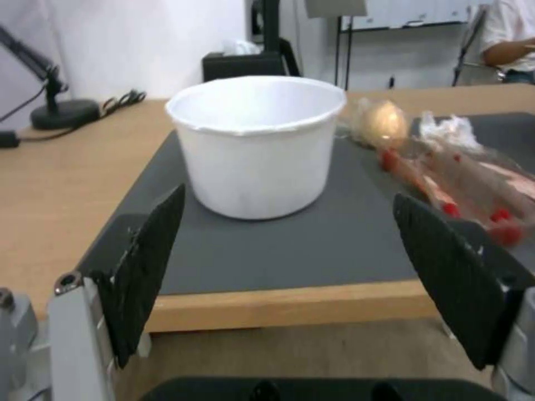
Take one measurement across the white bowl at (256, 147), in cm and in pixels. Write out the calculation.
Actual span: about 17.6 cm
Opposite edges: (181, 147), (331, 147)
Apparent span = 331 - 181 = 150 px
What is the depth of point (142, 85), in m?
0.825
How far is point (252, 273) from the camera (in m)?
0.260
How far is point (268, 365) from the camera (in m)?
1.060
